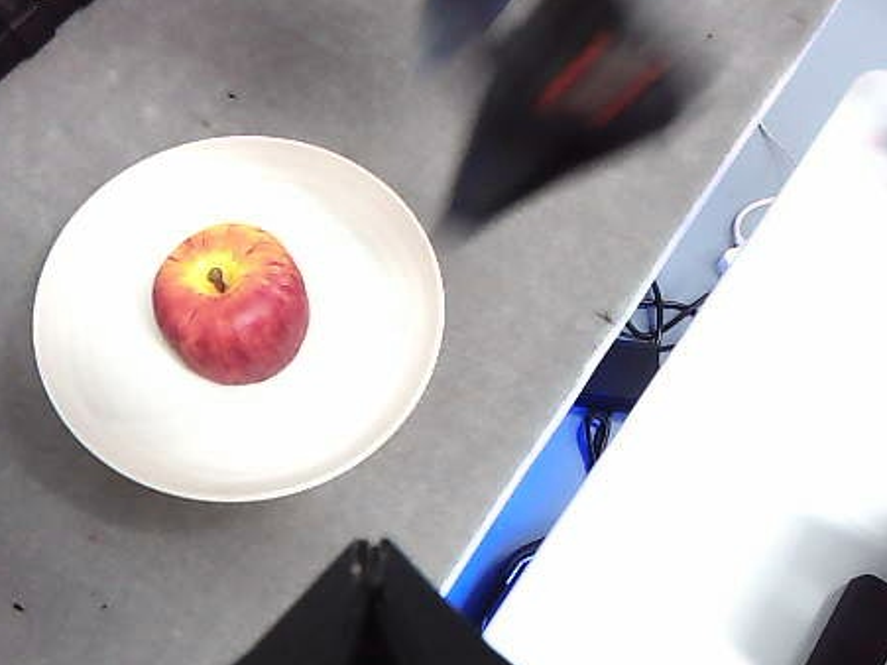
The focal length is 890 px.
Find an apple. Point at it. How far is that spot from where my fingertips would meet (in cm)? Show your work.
Where the fingertips would meet: at (370, 569), depth ≈ 13.3 cm
Apple: at (227, 298), depth ≈ 39.4 cm
Forward = object depth - fingertip depth = 39.4 - 13.3 = 26.1 cm
Right of the fingertips ≈ -6.3 cm
Down from the fingertips ≈ -6.7 cm
Total distance = √(forward² + right² + down²) = √(26.1² + (-6.3)² + (-6.7)²) = 27.7 cm
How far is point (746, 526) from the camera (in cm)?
42.2
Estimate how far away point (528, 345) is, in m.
0.458
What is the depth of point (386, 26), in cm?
53.1
